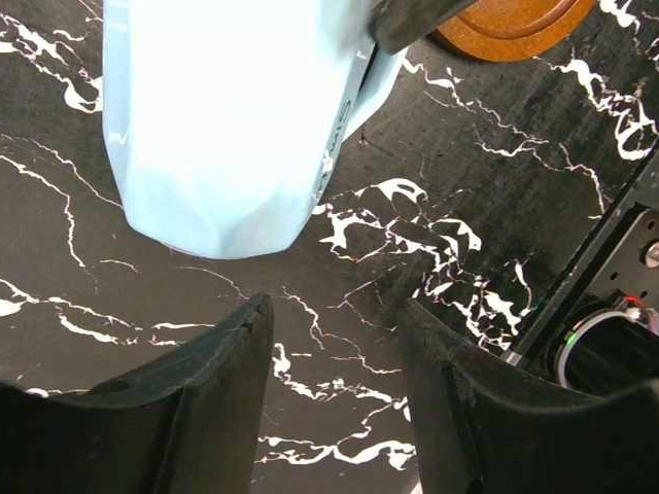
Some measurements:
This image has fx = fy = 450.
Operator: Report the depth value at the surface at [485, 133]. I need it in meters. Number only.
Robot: 0.230
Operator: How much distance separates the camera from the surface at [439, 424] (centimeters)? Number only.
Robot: 8.7
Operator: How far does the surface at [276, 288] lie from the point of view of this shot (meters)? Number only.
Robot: 0.231
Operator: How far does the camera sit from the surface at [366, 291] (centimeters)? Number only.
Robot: 24.7
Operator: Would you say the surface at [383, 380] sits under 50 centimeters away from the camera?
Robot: yes
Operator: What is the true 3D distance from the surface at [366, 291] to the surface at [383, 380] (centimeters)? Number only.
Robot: 6.7
